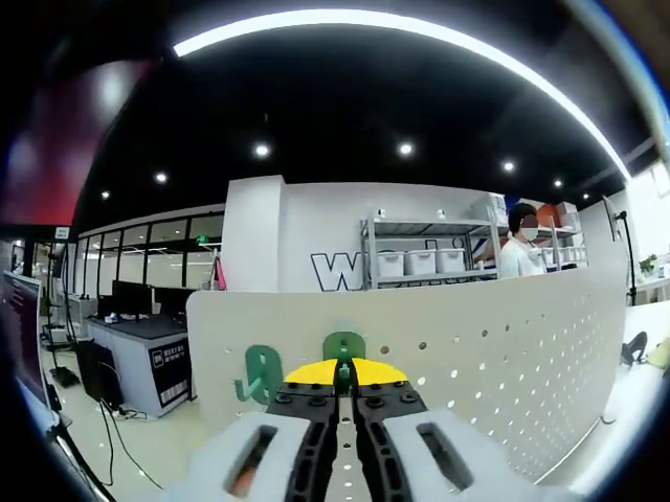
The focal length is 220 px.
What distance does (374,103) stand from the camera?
196.5cm

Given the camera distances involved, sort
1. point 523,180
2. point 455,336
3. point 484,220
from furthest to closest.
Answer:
point 523,180, point 484,220, point 455,336

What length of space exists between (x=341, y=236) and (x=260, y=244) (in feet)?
3.204

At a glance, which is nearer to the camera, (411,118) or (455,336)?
(455,336)

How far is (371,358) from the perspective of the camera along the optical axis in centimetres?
12.7

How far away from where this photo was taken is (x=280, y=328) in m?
0.129

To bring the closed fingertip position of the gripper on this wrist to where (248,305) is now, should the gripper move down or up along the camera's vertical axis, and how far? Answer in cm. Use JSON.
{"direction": "up", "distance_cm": 1.8}

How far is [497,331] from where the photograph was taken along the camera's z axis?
129 mm

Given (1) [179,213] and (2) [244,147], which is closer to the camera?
(2) [244,147]

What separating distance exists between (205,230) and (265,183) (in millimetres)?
1496

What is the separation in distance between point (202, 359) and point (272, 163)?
3.146m

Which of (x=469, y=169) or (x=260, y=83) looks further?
(x=469, y=169)

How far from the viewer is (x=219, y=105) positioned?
1740 mm

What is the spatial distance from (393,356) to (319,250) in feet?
8.339

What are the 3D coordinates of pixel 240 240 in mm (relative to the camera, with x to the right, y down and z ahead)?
(-1147, -183, 2359)

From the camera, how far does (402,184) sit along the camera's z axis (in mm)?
2869

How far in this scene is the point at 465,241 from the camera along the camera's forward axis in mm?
2715

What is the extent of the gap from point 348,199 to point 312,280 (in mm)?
1129

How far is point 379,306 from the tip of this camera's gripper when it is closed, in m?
0.034

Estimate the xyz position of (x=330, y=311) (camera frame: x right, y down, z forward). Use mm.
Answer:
(-6, 34, 132)

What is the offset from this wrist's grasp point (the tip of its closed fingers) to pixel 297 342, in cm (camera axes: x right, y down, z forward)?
(-2.4, 0.3, 0.4)

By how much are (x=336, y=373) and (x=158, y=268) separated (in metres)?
4.299

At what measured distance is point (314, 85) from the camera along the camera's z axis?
173.2 cm

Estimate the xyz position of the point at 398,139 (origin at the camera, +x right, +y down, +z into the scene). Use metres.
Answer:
(0.741, -1.483, 2.474)

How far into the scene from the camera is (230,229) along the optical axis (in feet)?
7.797

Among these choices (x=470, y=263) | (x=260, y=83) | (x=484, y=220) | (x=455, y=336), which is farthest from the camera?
(x=470, y=263)

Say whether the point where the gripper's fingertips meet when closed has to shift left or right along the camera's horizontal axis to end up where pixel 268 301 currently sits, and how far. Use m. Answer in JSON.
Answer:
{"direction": "left", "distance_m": 0.043}
